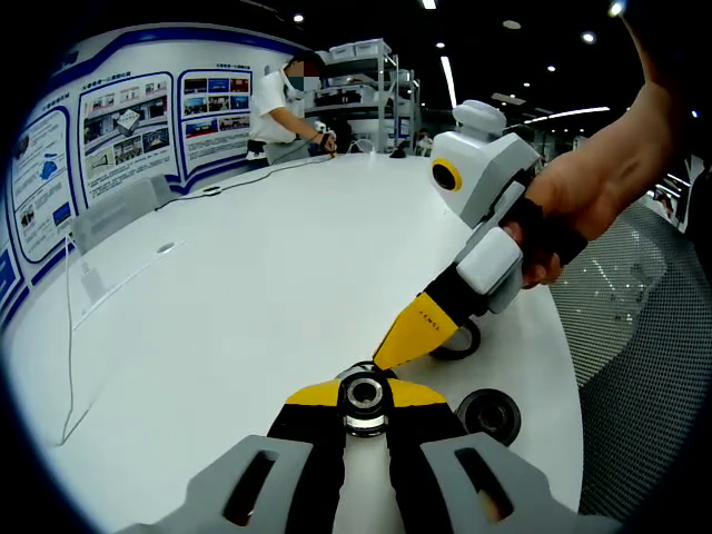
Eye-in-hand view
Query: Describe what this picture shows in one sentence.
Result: A fisheye view from a gripper shows a round metal-centred part between its yellow-tipped jaws over a white table, with a hand holding a second yellow-tipped gripper device at the right and a person working in the background.
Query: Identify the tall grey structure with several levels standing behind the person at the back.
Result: It is a shelving rack loaded with bins and other items.
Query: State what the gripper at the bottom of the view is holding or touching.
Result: A small round black and silver part
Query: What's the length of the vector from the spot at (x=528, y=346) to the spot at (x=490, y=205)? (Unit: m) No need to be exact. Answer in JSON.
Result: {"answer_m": 0.12}
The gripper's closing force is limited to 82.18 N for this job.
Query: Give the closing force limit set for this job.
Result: 82.18 N
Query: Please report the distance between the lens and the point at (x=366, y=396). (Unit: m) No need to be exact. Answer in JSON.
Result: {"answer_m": 0.12}
